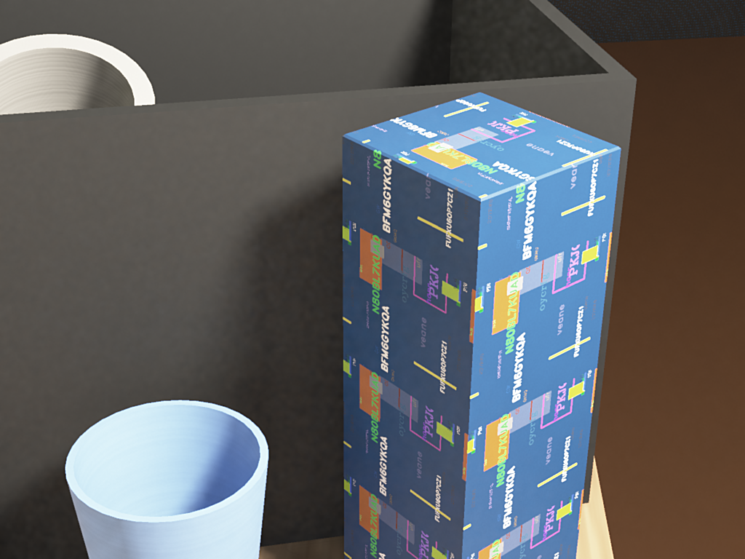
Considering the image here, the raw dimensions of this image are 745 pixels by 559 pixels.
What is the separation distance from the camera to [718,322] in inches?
103.51

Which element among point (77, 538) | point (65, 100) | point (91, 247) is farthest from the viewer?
point (65, 100)

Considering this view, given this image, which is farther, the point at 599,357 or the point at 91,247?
the point at 599,357

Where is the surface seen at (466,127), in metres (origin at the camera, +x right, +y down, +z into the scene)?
(0.035, -0.056, 0.470)

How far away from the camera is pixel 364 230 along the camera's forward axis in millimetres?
471

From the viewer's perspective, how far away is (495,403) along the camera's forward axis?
46.4 centimetres

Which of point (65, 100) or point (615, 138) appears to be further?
point (65, 100)

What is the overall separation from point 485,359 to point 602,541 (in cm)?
19.5

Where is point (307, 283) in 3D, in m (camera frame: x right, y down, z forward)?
(-0.027, 0.002, 0.535)

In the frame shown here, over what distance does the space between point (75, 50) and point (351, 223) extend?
0.225 m

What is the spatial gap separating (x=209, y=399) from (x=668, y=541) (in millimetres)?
1616

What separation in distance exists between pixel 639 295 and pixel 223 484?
2291 millimetres

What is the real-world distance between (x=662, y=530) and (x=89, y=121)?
173.7 cm

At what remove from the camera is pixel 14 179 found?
1.597 ft

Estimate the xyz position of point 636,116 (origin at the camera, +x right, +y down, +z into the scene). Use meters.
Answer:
(0.757, -0.468, 3.641)

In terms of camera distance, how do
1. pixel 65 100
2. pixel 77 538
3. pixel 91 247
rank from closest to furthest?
pixel 91 247, pixel 77 538, pixel 65 100

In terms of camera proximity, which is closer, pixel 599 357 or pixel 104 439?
pixel 104 439

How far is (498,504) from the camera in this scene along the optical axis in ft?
1.612

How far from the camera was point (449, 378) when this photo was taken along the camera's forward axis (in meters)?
0.459

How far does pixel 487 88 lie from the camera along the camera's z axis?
0.511 m

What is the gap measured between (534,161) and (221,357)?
174 millimetres

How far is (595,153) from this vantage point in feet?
1.475

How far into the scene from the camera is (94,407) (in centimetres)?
54.3
